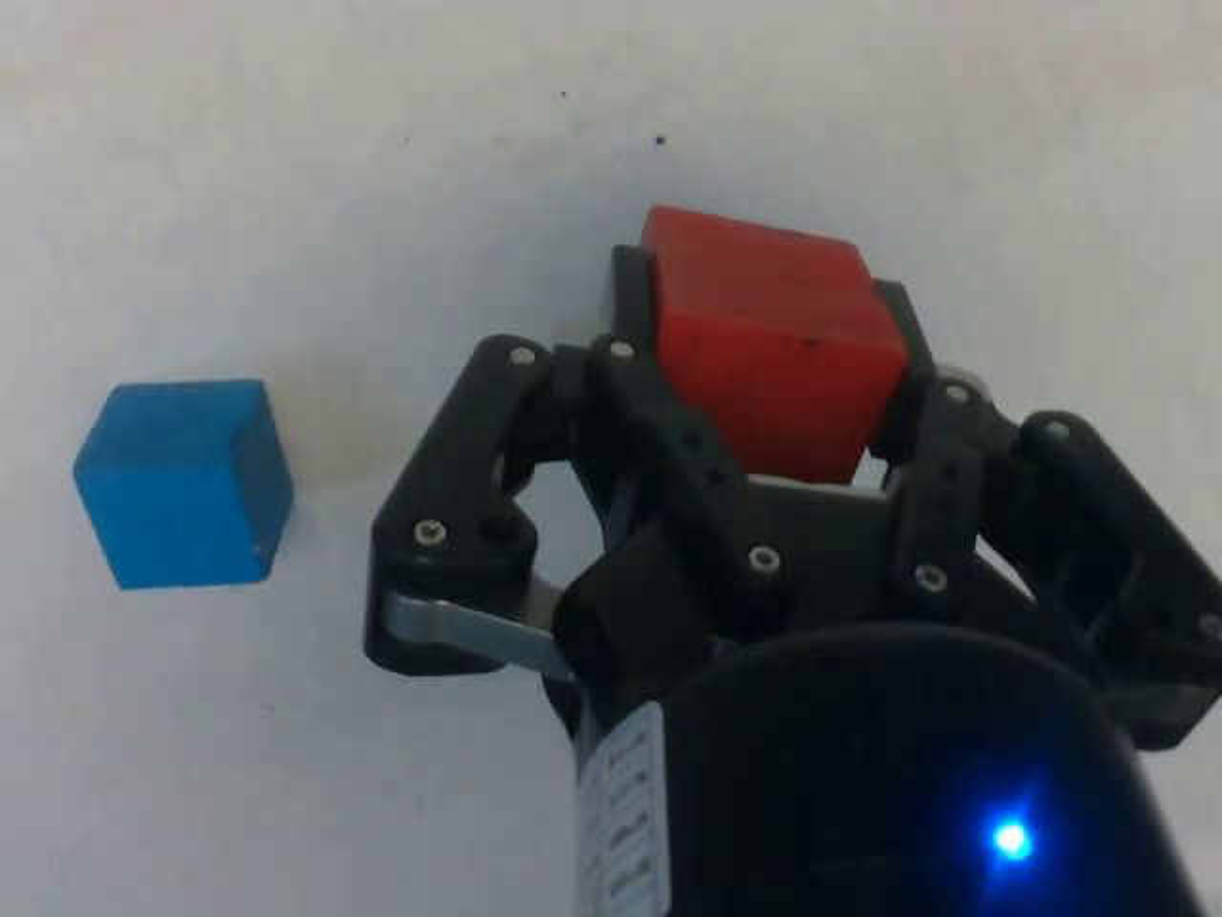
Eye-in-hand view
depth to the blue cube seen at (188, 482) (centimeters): 35.7
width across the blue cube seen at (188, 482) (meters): 0.073
